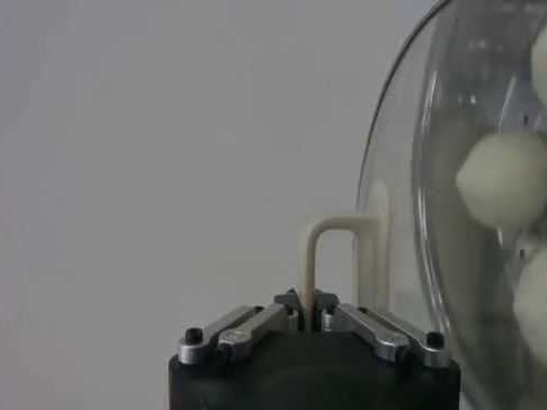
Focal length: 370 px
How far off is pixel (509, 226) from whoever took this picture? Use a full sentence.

The depth of pixel (509, 226) is 258 mm.

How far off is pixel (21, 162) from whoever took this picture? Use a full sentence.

The depth of pixel (21, 162) is 524 mm.

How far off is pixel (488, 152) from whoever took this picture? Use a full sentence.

The depth of pixel (488, 152) is 253 mm.

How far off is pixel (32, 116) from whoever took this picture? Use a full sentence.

The depth of pixel (32, 116) is 517 mm.

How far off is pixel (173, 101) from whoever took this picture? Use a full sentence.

The depth of pixel (173, 101) is 505 mm.

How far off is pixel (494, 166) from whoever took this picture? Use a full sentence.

The depth of pixel (494, 166) is 245 mm.

